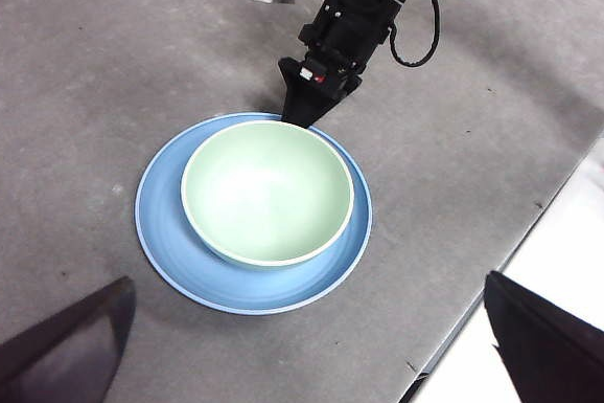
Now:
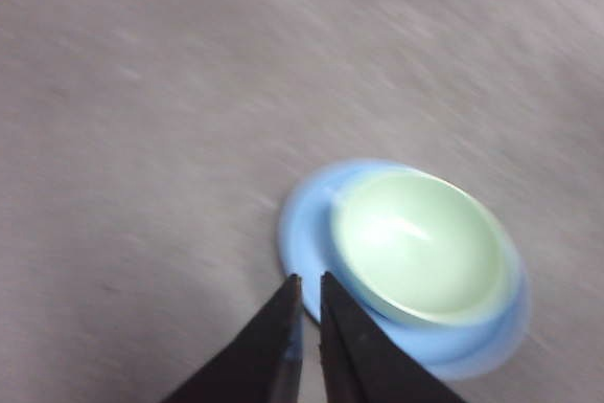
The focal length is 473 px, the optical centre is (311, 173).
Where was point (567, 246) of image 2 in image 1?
[410, 144]
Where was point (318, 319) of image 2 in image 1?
[192, 291]
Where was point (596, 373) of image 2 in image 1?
[446, 252]
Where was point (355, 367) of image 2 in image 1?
on the gripper
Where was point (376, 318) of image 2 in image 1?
[247, 271]
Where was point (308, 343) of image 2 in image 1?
[188, 316]
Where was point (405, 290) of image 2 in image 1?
[271, 234]
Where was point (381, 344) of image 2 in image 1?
on the gripper
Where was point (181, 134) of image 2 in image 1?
out of view
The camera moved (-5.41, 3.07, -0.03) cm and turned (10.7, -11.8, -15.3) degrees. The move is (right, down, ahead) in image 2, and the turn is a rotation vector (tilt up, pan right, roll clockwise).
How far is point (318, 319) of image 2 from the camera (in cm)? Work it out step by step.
In image 1: (192, 291)
Lens distortion: small
With the camera's turn undone = (192, 291) rotated by (-10.7, 11.8, 15.3) degrees = (248, 359)
Shift in x = 248 - 318 = -70 px
Pixels from centre = 248 - 311 = -63 px
Depth = (focal length * move right - pixels from centre * move ahead) / shift = (473 * (-5.41) - (-63) * (-0.03)) / (-70) = (-2558.93 - 1.89) / (-70) = -2560.82 / (-70) = 36.6 cm
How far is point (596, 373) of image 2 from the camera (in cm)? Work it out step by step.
In image 1: (446, 252)
Lens distortion: small
With the camera's turn undone = (446, 252) rotated by (-10.7, 11.8, 15.3) degrees = (528, 410)
Shift in x = 528 - 596 = -68 px
Pixels from centre = 528 - 311 = 217 px
Depth = (focal length * move right - pixels from centre * move ahead) / shift = (473 * (-5.41) - 217 * (-0.03)) / (-68) = (-2558.93 - (-6.51)) / (-68) = -2552.42 / (-68) = 37.5 cm
